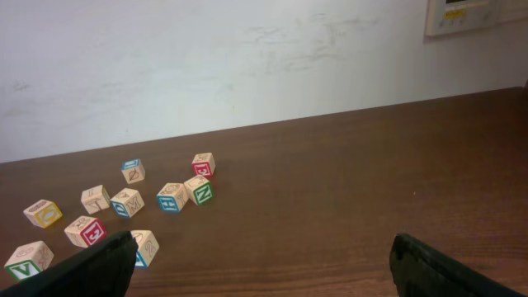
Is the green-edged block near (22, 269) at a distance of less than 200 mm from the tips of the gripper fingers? No
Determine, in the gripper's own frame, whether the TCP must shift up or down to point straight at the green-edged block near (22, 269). Down
